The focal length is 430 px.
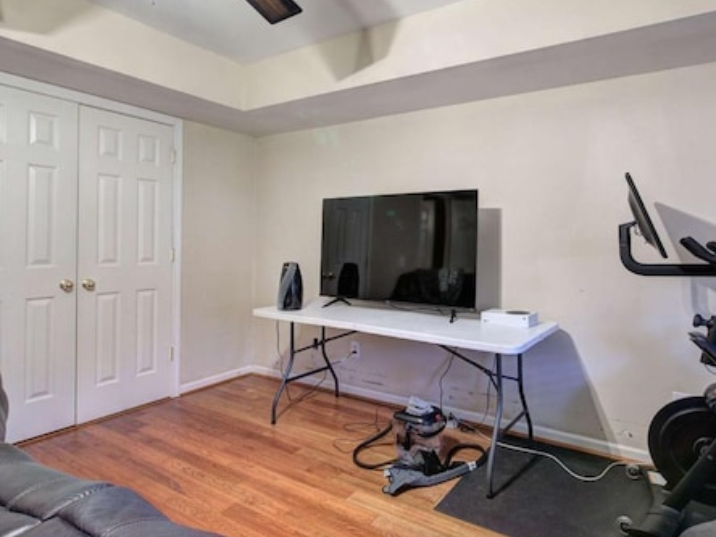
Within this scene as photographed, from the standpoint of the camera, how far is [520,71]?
221cm

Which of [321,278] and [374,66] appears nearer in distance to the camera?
[374,66]

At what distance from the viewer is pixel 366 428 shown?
2892mm

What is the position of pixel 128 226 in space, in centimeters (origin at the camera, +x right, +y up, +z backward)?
(-159, 31, -328)

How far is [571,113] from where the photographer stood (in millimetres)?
2371

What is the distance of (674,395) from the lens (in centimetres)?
198

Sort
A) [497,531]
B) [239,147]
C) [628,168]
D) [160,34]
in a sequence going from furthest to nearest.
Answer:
[239,147], [160,34], [628,168], [497,531]

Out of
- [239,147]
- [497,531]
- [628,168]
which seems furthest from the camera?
[239,147]

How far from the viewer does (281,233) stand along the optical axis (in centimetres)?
390

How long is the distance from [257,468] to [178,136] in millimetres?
2466

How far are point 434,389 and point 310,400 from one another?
3.18 ft

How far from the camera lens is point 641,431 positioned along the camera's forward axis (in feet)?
7.41

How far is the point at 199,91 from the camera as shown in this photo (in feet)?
9.66

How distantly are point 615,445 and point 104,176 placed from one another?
11.9 feet

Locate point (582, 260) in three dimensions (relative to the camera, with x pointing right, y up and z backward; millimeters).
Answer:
(1328, 48, -2390)

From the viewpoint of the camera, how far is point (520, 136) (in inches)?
101

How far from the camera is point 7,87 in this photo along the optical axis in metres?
2.70

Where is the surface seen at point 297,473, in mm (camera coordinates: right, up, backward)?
(-294, -1057, -2377)

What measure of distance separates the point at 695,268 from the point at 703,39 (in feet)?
3.50

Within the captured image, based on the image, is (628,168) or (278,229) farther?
(278,229)

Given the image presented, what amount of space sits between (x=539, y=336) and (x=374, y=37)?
6.28 ft

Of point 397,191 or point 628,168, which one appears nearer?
point 628,168

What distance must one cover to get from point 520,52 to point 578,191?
0.89 m
